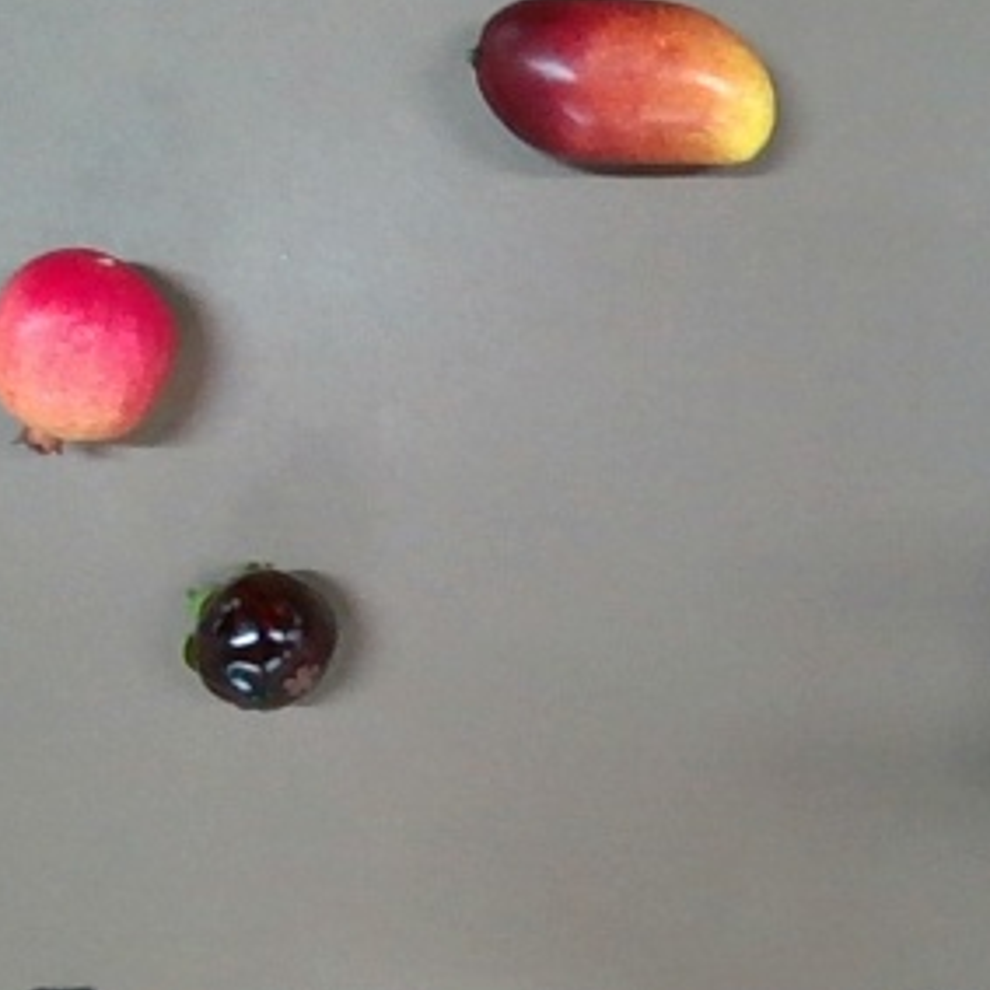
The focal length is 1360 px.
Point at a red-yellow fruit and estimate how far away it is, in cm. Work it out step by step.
Position in the image: (78, 330)
Edges: (36, 258), (125, 437)
Span in pixels = √((125 - 36)² + (437 - 258)²) = 200 px
Actual span ≈ 7.8 cm
Distance from the camera = focal length × actual span / span in pixels = 1360 × 7.8 / 200 = 53.0 cm
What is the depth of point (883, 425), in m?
0.589
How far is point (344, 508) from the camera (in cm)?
60.4
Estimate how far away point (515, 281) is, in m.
0.588
